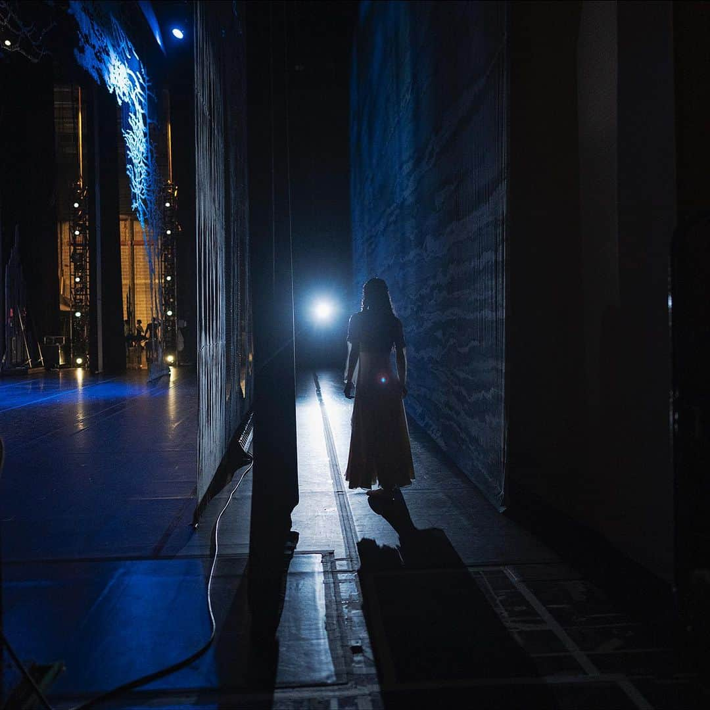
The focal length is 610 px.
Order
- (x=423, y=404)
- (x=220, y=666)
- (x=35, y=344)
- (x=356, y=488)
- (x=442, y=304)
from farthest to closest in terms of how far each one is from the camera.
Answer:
(x=35, y=344)
(x=423, y=404)
(x=442, y=304)
(x=356, y=488)
(x=220, y=666)

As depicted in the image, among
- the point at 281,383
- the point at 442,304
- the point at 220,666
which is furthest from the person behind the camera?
the point at 442,304

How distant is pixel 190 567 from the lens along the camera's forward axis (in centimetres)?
342

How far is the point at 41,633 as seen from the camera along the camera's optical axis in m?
2.66

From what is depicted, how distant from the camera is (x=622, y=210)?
3.27m

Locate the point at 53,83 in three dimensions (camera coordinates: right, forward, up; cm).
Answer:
(-927, 1869, 834)

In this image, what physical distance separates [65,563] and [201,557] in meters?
0.75

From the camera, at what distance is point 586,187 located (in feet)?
12.3

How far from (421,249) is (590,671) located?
628 centimetres

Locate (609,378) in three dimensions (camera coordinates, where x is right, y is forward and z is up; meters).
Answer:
(1.45, 3.46, -0.14)

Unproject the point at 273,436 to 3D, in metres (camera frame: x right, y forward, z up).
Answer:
(-0.42, 3.15, -0.42)

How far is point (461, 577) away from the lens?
128 inches

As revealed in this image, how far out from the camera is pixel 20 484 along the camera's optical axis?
17.1 feet

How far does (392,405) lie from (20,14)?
13.3m

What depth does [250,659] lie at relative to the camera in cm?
246

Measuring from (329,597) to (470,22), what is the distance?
495 centimetres

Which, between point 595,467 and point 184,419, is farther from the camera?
point 184,419

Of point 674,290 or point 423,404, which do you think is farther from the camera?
point 423,404

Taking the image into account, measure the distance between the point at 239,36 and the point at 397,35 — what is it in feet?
13.8

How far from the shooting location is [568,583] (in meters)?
3.15

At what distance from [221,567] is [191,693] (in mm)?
1185

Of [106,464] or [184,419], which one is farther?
[184,419]

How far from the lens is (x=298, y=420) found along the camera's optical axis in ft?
30.0
